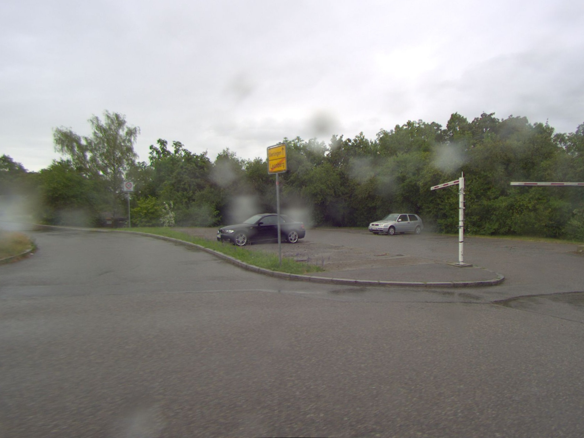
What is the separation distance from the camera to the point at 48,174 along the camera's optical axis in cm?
3441

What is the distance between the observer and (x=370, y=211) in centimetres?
3262

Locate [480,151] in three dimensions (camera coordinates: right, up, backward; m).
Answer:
(12.42, 4.25, -23.49)

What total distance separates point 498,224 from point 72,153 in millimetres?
42154

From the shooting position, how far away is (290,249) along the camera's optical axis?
44.1 ft

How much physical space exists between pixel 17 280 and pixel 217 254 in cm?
507

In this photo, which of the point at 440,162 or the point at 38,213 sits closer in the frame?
the point at 440,162

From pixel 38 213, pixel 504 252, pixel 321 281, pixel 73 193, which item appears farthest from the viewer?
pixel 38 213

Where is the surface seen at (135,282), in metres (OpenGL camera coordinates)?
(-3.03, -1.18, -7.01)

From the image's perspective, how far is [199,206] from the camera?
36.3 m

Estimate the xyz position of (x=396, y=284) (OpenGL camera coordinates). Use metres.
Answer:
(2.23, -1.34, -7.59)

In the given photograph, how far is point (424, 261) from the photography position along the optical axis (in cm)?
995

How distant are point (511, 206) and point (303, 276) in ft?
62.4

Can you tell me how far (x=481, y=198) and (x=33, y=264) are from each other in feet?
76.6

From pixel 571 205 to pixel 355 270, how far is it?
17218 millimetres

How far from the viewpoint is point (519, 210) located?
2181 centimetres

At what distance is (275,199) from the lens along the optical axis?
34.9 metres

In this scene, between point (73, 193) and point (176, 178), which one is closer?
point (73, 193)

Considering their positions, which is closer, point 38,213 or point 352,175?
point 352,175

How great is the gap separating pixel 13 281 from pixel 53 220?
103 ft

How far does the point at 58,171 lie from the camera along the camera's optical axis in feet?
114

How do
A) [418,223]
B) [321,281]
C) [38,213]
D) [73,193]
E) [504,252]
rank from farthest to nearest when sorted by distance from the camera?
[38,213]
[73,193]
[418,223]
[504,252]
[321,281]

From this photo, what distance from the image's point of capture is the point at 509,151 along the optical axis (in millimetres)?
23653
